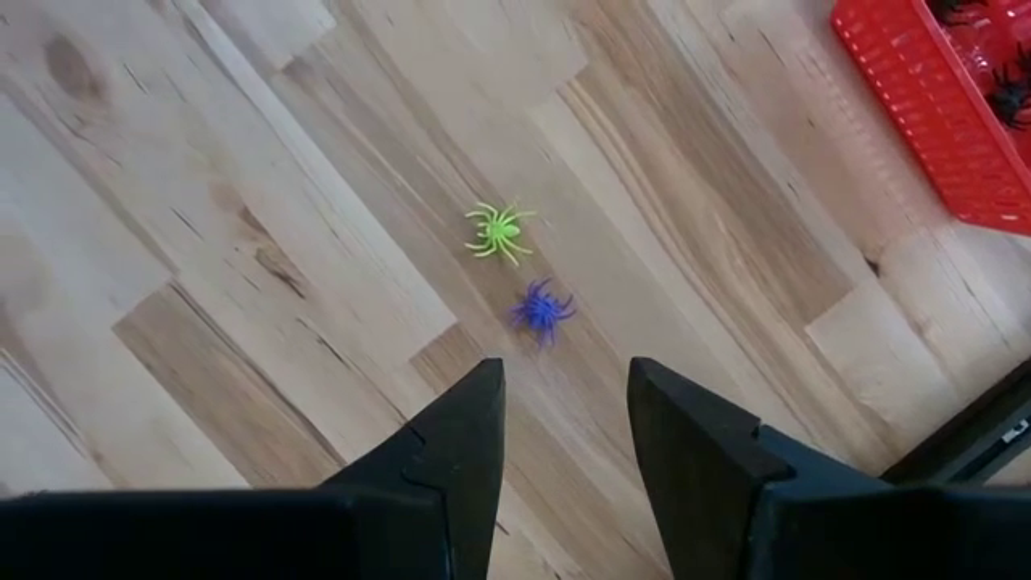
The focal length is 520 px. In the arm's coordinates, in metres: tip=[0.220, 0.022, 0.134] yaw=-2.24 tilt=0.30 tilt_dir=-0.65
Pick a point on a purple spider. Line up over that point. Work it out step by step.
Purple spider: pixel (542, 311)
Where the gripper would land: (547, 311)
Error right in the picture ≈ -0.004 m
Error up in the picture ≈ 0.000 m
Picture right, in the arm's axes = (cos(yaw), sin(yaw)) = (cos(-2.24), sin(-2.24)) = (-0.620, -0.784)
Picture up, in the arm's axes = (-sin(yaw), cos(yaw)) = (0.784, -0.620)
Move = error right × picture right + error up × picture up = -0.004 × (-0.620, -0.784) + 0.000 × (0.784, -0.620) = (0.002, 0.003) m
Target = tip + move = (0.220, 0.022) + (0.002, 0.003) = (0.222, 0.025) m
Distance to move = √(0.002² + 0.003²) = 0.004 m
Lined up to begin with (within 0.02 m)? 0.004 < 0.02, so yes
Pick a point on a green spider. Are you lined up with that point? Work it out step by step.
Green spider: pixel (500, 231)
Where the gripper would land: (547, 311)
Error right in the picture ≈ -0.023 m
Error up in the picture ≈ 0.039 m
Picture right, in the arm's axes = (cos(yaw), sin(yaw)) = (cos(-2.24), sin(-2.24)) = (-0.620, -0.784)
Picture up, in the arm's axes = (-sin(yaw), cos(yaw)) = (0.784, -0.620)
Move = error right × picture right + error up × picture up = -0.023 × (-0.620, -0.784) + 0.039 × (0.784, -0.620) = (0.045, -0.006) m
Target = tip + move = (0.220, 0.022) + (0.045, -0.006) = (0.265, 0.016) m
Distance to move = √(0.045² + (-0.006)²) = 0.045 m
Lined up (within 0.02 m)? 0.045 ≥ 0.02, so no
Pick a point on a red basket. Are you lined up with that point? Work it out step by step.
Red basket: pixel (925, 63)
Where the gripper would land: (547, 311)
Error right in the picture ≈ 0.154 m
Error up in the picture ≈ 0.108 m
Picture right, in the arm's axes = (cos(yaw), sin(yaw)) = (cos(-2.24), sin(-2.24)) = (-0.620, -0.784)
Picture up, in the arm's axes = (-sin(yaw), cos(yaw)) = (0.784, -0.620)
Move = error right × picture right + error up × picture up = 0.154 × (-0.620, -0.784) + 0.108 × (0.784, -0.620) = (-0.011, -0.188) m
Target = tip + move = (0.220, 0.022) + (-0.011, -0.188) = (0.209, -0.166) m
Distance to move = √((-0.011)² + (-0.188)²) = 0.188 m
Lined up (within 0.02 m)? 0.188 ≥ 0.02, so no
